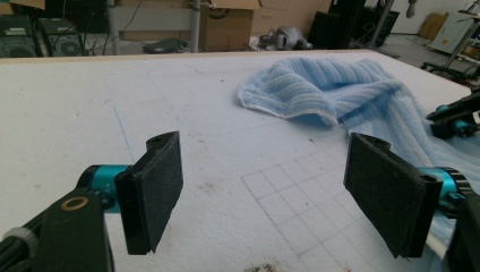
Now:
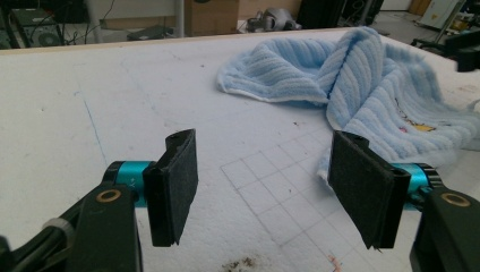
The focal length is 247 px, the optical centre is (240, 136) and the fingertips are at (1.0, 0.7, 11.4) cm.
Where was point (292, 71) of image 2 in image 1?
[305, 87]
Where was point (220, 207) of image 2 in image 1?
[241, 215]
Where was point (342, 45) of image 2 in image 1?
[355, 67]
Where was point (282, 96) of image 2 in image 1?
[296, 111]
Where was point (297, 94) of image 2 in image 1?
[308, 108]
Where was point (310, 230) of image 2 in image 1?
[327, 242]
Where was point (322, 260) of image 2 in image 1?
[338, 271]
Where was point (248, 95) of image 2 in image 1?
[266, 111]
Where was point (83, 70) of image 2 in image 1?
[112, 80]
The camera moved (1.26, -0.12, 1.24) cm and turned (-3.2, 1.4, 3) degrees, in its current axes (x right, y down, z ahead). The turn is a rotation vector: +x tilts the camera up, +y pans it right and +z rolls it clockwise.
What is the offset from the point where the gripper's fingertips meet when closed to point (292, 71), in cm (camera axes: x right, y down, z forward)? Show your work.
Same point in image 1: (305, 87)
Lens distortion: small
Corrected for the turn = (305, 87) rotated by (3.2, -1.4, -3) degrees = (296, 70)
Parallax in x = 296 - 292 = 4 px, too small to triangulate
Depth ≈ 27.4 cm
Right of the camera = (x - centre x) × depth / focal length = (292 - 240) × 27.4 / 247 = 5.8 cm
Down from the camera = (y - centre y) × depth / focal length = (71 - 136) × 27.4 / 247 = -7.2 cm
Offset = (right, down, depth) - fingertips = (5.8, -7.2, 27.4) - (1.0, 0.7, 11.4) = (4.8, -7.9, 16.0) cm
Between the fingers? no
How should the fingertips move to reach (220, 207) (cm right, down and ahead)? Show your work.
Same point in image 1: (241, 215)
Lens distortion: small
Corrected for the turn = (241, 215) rotated by (3.2, -1.4, -3) degrees = (239, 200)
Parallax in x = 239 - 220 = 19 px
Pixels from centre = 239 - 240 = -1 px
Depth = (focal length × move right - pixels from centre × move ahead) / parallax = (247 × 1.26 - (-1) × 1.24) / 19 = (311.22 - (-1.24)) / 19 = 312.46 / 19 = 16.4 cm
Right of the camera = (x - centre x) × depth / focal length = (220 - 240) × 16.4 / 247 = -1.3 cm
Down from the camera = (y - centre y) × depth / focal length = (207 - 136) × 16.4 / 247 = 4.7 cm
Offset = (right, down, depth) - fingertips = (-1.3, 4.7, 16.4) - (1.0, 0.7, 11.4) = (-2.3, 4.0, 5.0) cm
Between the fingers? no
